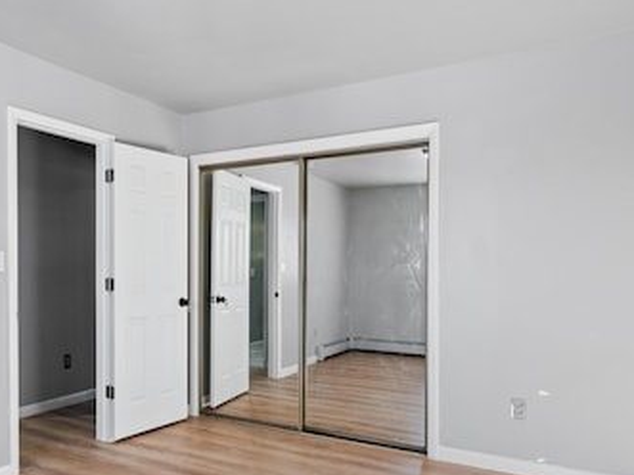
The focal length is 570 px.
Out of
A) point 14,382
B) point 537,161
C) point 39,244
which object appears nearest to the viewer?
point 14,382

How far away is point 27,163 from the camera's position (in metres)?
4.36

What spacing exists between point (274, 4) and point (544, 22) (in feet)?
4.64

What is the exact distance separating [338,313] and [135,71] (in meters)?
2.28

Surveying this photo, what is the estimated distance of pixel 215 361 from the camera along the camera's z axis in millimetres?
4579

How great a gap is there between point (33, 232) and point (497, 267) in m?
3.53

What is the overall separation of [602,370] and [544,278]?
0.57 m

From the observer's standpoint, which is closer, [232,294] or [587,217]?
[587,217]

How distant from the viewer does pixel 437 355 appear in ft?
12.2

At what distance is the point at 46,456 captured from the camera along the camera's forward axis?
3322 millimetres

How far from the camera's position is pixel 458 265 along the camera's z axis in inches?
147

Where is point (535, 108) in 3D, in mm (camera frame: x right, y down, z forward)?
(1222, -733, 3607)

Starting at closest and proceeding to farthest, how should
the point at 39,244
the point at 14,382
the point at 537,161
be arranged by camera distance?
the point at 14,382 < the point at 537,161 < the point at 39,244

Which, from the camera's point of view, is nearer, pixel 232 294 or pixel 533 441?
pixel 533 441

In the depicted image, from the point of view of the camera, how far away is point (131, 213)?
3.85 m

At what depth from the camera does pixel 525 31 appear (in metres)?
3.34

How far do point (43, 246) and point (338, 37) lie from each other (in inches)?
117

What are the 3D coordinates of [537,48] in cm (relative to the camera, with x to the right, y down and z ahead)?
(122, -107, 359)

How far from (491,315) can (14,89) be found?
3.14 metres

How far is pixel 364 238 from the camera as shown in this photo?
14.1ft

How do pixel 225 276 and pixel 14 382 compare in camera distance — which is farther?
pixel 225 276

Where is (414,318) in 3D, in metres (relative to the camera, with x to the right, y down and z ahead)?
(0.65, 0.58, 4.09)

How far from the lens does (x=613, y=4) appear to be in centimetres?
309
